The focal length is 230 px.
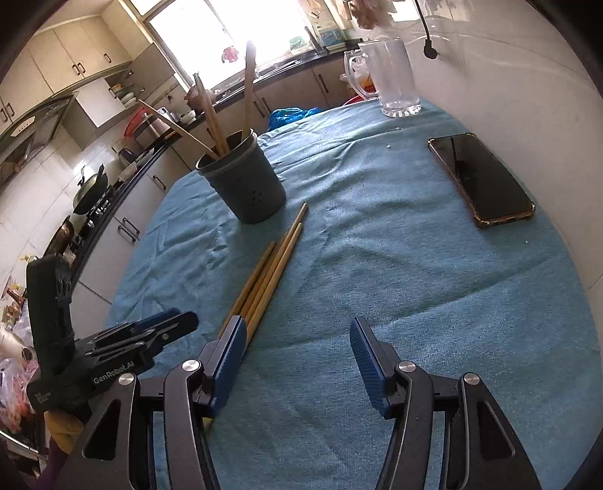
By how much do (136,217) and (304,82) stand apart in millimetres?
1219

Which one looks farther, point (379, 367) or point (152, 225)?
point (152, 225)

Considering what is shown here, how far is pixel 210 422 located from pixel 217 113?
1559 mm

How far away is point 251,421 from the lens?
0.151 metres

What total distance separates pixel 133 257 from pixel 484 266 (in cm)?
61.6

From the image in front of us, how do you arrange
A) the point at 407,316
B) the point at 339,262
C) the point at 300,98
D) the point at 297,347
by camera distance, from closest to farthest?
the point at 407,316 → the point at 297,347 → the point at 339,262 → the point at 300,98

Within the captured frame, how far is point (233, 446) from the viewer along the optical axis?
14.1cm

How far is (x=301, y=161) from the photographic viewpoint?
1.131 feet

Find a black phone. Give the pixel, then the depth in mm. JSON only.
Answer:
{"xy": [482, 177], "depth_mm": 177}

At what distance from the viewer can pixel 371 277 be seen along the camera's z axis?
18.7cm

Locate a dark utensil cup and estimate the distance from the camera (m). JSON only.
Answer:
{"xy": [244, 180], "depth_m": 0.247}

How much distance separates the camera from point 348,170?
0.926ft

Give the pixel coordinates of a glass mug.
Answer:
[392, 75]

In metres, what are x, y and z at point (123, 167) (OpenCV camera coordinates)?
(-1.440, -0.773, 1.404)

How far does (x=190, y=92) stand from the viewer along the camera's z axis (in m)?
1.296

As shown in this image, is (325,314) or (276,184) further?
(276,184)

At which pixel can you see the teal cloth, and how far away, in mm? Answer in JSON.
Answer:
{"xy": [377, 264], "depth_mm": 191}

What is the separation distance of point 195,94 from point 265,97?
0.694 m

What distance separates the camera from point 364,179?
0.261 meters

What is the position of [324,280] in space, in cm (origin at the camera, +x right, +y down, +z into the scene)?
(2.5, 1.8, 20.5)

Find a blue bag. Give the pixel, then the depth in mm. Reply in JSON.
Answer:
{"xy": [290, 113], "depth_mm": 776}

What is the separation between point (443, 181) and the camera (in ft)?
0.686
